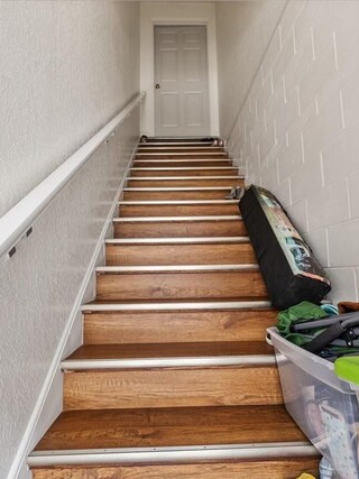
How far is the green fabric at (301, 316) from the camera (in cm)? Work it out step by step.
Endpoints: (313, 303), (287, 339)
True size ≈ 15.6 cm
Size in the image = √((313 - 287)² + (339 - 303)²) = 44 px
Focal length ≈ 330 px
Depth = focal length · true size / size in the image = 330 · 15.6 / 44 = 117.0 cm
